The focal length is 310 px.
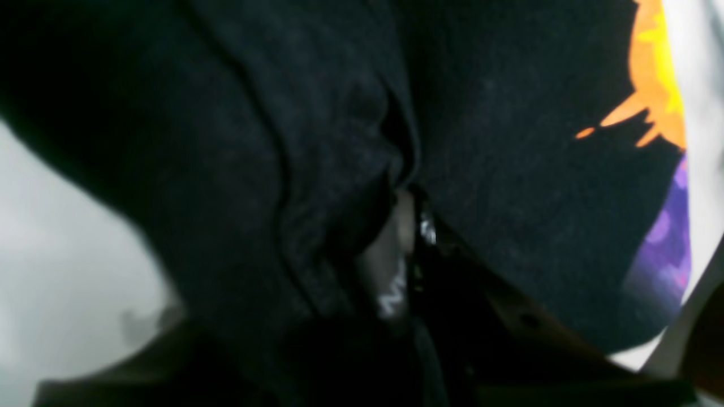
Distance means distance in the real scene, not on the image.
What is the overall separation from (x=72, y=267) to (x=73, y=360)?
2.9cm

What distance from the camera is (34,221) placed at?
0.08m

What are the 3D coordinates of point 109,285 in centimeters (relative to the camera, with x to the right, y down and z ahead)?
(-7.4, 2.3, 8.7)

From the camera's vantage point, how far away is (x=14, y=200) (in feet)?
0.25

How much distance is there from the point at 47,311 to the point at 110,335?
1.7cm

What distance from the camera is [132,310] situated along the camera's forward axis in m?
0.09

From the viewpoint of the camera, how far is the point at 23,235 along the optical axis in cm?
7.9

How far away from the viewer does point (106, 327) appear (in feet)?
0.29

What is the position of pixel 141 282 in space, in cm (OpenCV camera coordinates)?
(-6.4, 2.1, 8.6)

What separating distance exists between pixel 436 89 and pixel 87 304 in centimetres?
12.8

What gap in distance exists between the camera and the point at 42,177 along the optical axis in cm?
7.6

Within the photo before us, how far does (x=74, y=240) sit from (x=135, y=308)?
2.5 centimetres

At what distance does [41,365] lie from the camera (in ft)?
0.28

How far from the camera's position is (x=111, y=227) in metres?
0.08

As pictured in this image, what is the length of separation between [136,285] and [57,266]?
0.066ft

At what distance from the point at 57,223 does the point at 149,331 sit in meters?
0.04

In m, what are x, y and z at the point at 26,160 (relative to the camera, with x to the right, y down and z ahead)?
(-0.083, -0.011, 0.073)

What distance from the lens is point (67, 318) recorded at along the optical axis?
0.281 ft
